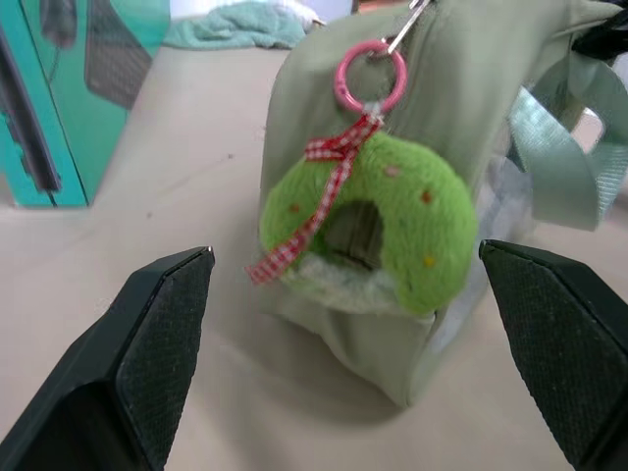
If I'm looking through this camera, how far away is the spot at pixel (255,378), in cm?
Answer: Roughly 18.7 centimeters from the viewpoint.
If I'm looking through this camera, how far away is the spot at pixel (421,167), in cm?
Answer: Roughly 10.7 centimeters from the viewpoint.
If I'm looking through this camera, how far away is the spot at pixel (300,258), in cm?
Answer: Roughly 12.8 centimeters from the viewpoint.
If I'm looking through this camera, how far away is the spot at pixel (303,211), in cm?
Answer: Roughly 12.2 centimeters from the viewpoint.
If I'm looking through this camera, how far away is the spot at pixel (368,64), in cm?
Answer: Roughly 12.1 centimeters from the viewpoint.
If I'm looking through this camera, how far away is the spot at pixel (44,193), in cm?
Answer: Roughly 25.8 centimeters from the viewpoint.
